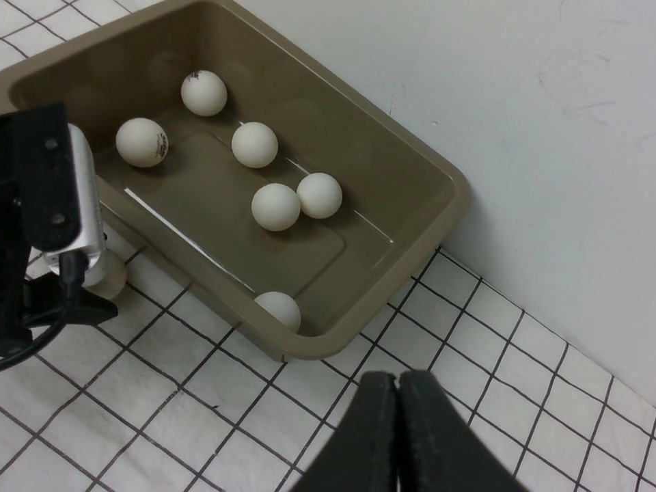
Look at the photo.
1. Camera-to-spot at pixel (132, 370) range? I need it in cm.
Approx. 44.0 cm
2. At what distance from the camera does the spot at pixel (43, 415) appear? I need it in cm.
Approx. 40.9 cm
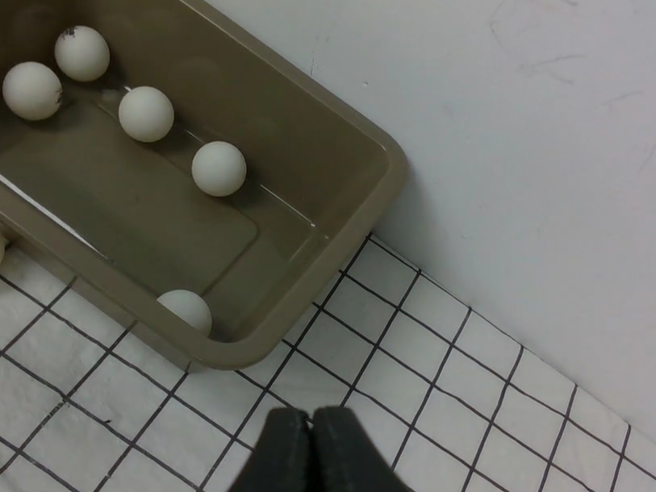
3. Camera-to-spot at pixel (629, 464) range? I need it in cm.
Approx. 53.8 cm
4. At what distance from the camera does the spot at pixel (563, 105) appear? I need it in cm.
Approx. 44.0 cm
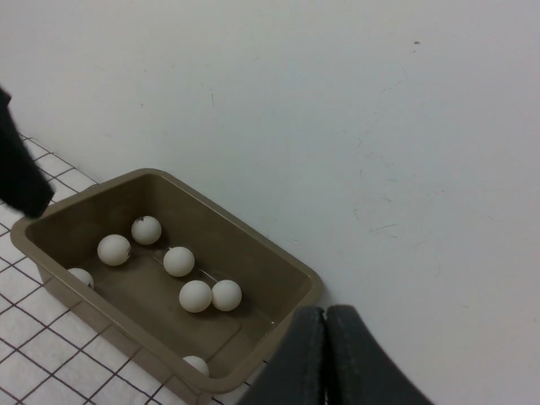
5. Camera-to-spot at pixel (428, 53) range? I need it in cm.
Approx. 47.3 cm
6. At what distance from the camera does the spot at pixel (194, 104) appear? I need it in cm.
Approx. 65.0 cm
